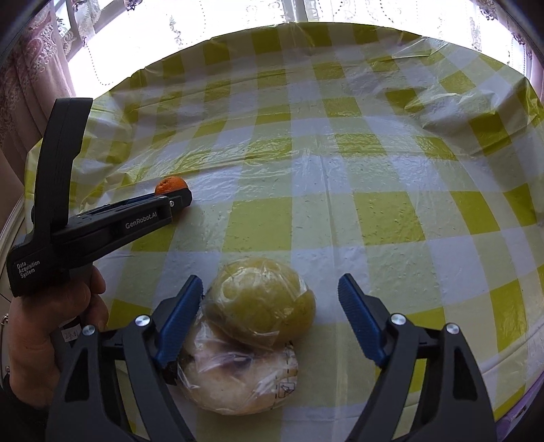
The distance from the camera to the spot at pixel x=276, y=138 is 26.3 cm.
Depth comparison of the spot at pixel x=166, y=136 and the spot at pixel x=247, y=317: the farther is the spot at pixel x=166, y=136.
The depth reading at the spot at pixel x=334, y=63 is 31.5 cm.
